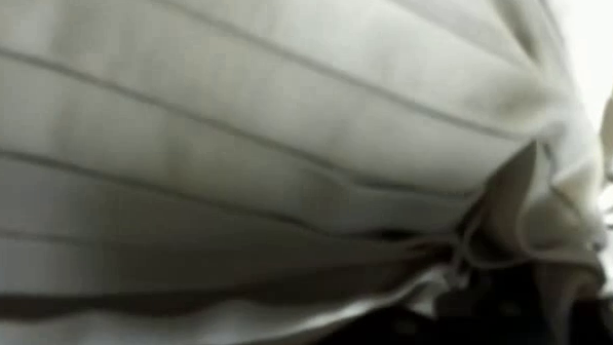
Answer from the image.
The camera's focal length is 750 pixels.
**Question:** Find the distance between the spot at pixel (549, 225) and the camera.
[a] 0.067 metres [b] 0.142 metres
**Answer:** [b] 0.142 metres

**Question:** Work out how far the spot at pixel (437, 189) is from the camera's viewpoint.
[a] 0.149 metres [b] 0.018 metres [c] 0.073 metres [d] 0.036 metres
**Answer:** [a] 0.149 metres

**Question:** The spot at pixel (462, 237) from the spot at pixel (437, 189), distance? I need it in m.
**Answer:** 0.012 metres.

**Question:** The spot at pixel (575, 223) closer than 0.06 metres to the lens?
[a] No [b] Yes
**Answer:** [a] No

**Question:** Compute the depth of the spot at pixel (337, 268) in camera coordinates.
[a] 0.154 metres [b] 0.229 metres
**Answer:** [a] 0.154 metres

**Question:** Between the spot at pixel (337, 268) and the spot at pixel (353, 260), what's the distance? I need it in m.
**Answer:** 0.004 metres.

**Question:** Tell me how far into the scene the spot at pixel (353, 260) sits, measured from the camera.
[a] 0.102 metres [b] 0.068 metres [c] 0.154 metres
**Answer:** [c] 0.154 metres

